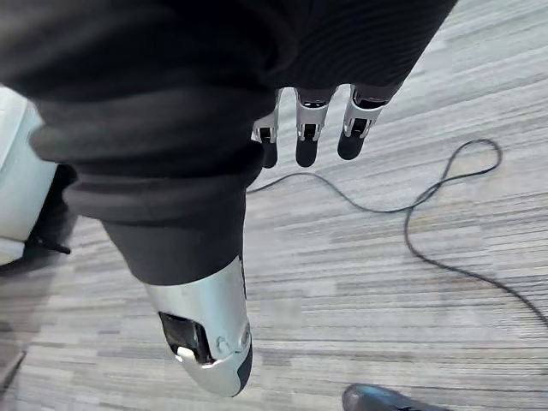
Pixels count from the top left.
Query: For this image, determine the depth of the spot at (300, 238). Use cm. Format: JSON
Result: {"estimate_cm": 63.3}
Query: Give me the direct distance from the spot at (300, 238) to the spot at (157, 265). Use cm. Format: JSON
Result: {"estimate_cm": 58.4}
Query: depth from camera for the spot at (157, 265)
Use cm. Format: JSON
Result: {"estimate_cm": 6.0}
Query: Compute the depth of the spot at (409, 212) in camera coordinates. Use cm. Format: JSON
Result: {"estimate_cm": 54.9}
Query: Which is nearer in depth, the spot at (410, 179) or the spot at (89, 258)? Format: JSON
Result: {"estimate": "spot at (410, 179)"}
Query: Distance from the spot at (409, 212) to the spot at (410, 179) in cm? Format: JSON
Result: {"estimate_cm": 8.1}
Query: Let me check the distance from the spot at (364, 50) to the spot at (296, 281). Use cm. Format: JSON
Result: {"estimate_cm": 55.9}
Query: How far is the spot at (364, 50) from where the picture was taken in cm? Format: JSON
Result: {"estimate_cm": 7.1}
